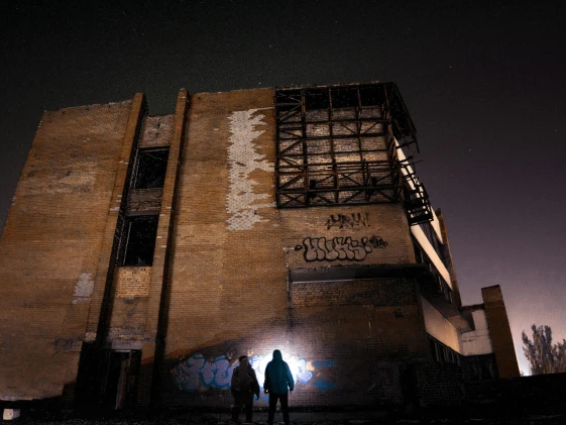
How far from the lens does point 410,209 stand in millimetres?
13547

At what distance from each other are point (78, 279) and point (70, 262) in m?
0.73

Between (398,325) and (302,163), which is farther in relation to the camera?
(302,163)

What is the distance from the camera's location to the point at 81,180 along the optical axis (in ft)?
45.5

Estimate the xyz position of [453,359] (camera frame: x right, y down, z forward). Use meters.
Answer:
(7.30, 6.37, 17.02)

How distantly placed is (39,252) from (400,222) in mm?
12067

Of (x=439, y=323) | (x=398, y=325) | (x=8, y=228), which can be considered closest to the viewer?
(x=398, y=325)

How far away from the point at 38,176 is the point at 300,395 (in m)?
12.4

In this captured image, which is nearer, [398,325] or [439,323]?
[398,325]

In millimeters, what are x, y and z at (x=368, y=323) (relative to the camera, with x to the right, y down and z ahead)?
(2406, 3153, 11011)

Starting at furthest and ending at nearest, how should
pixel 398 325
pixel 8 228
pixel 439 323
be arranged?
1. pixel 439 323
2. pixel 8 228
3. pixel 398 325

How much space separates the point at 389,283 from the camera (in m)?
11.4

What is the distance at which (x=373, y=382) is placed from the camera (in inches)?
405

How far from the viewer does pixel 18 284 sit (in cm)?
1197

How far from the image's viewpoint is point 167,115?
1539 cm

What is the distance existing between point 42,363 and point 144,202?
609 centimetres

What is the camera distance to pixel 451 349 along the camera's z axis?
16737 millimetres

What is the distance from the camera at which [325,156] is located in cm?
1404

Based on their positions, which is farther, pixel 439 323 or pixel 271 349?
pixel 439 323

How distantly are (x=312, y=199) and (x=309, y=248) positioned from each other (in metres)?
1.87

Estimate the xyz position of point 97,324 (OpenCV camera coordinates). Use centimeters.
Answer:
(-566, 342, 1112)

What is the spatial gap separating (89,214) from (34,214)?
2.11 m

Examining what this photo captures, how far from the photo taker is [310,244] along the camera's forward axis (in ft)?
40.6
